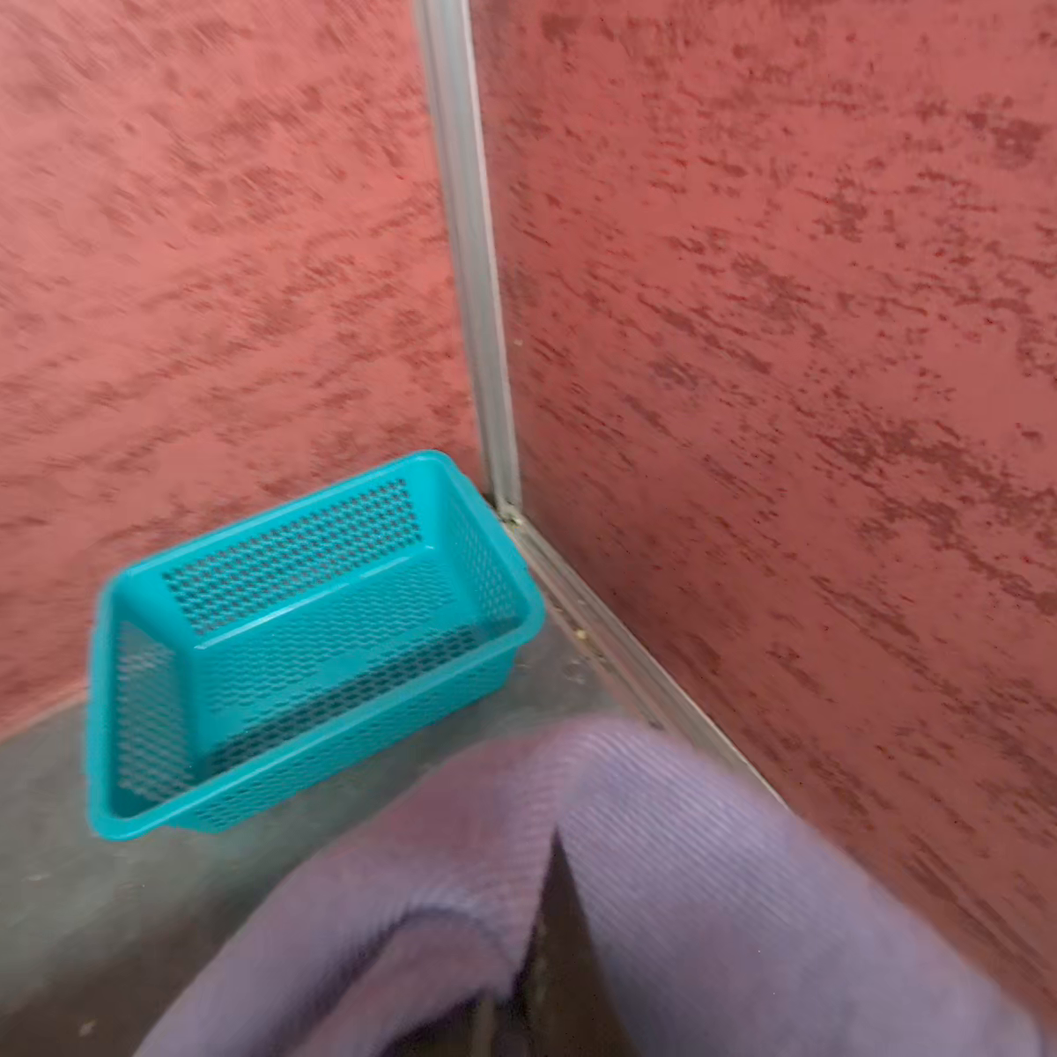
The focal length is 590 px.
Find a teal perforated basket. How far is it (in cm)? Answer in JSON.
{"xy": [340, 618], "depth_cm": 63.6}
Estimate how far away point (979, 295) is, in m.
0.23
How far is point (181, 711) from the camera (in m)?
0.55
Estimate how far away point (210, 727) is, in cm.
56.2
